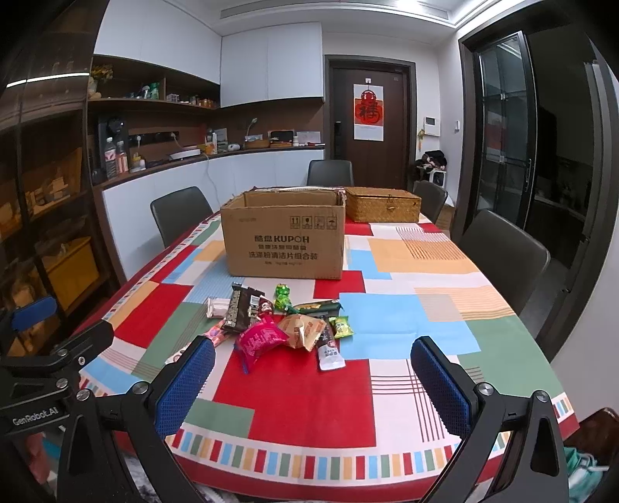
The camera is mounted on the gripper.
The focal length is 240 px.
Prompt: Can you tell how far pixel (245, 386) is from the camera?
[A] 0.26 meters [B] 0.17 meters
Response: [A] 0.26 meters

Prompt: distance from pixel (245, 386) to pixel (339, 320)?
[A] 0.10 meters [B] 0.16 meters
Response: [B] 0.16 meters

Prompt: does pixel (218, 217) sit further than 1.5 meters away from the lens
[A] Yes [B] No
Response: [B] No

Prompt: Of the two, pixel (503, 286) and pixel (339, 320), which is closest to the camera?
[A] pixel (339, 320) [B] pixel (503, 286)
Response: [A] pixel (339, 320)

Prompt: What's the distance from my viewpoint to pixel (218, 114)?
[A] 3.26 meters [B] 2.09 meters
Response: [B] 2.09 meters

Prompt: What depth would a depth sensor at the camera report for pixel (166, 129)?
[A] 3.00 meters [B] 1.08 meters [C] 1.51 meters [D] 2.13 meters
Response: [C] 1.51 meters

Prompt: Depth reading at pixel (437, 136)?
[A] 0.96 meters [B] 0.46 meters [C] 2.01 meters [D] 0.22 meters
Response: [C] 2.01 meters

